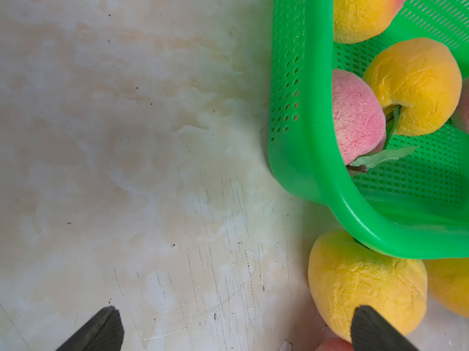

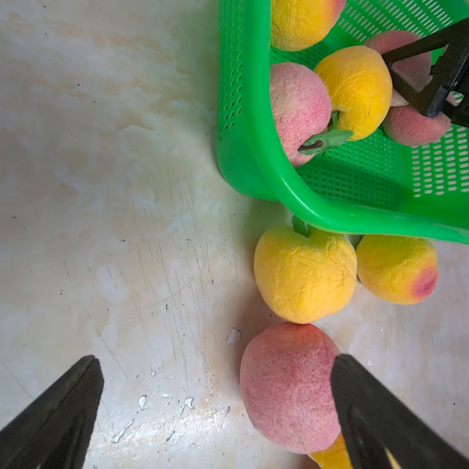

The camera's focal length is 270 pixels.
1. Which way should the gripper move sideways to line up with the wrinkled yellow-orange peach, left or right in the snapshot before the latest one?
right
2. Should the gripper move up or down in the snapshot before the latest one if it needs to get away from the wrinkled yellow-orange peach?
down
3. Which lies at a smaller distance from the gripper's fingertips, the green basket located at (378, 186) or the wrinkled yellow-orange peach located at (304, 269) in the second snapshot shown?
wrinkled yellow-orange peach
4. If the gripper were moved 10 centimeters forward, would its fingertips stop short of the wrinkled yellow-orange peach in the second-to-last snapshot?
yes
